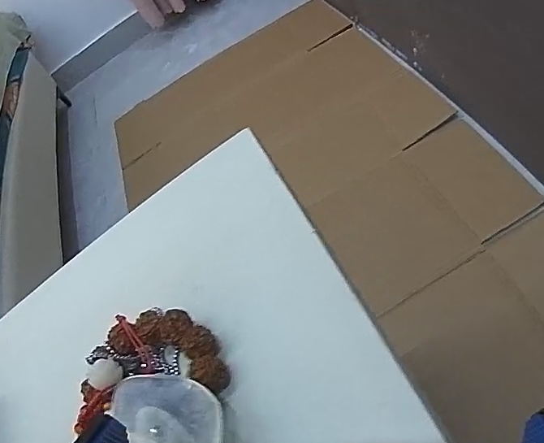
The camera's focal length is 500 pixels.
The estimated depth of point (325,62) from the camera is 1136 millimetres.
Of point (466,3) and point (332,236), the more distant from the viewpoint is point (332,236).
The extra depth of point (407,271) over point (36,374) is 420 millimetres.
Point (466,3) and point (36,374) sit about 690 millimetres from each other.
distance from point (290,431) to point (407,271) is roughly 558 millimetres
